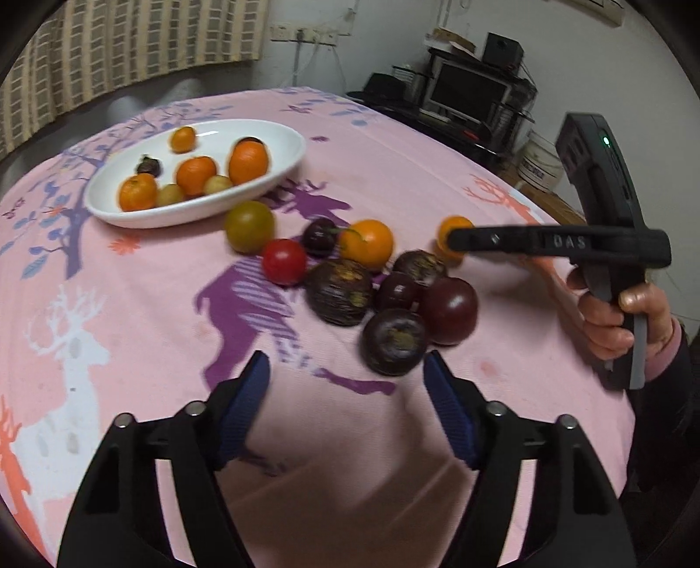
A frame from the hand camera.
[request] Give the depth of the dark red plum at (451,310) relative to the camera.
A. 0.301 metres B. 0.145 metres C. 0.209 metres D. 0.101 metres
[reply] B
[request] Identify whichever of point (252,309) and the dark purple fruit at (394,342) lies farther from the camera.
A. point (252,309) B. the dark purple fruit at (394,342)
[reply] A
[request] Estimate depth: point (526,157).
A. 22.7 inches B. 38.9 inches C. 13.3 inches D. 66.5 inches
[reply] B
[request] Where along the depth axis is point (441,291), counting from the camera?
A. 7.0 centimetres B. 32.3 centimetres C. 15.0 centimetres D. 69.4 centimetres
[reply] C
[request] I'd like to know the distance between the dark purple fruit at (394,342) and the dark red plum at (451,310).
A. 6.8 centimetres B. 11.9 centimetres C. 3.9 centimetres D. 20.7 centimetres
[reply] C
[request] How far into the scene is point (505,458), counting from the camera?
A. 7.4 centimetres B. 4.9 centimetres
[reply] B
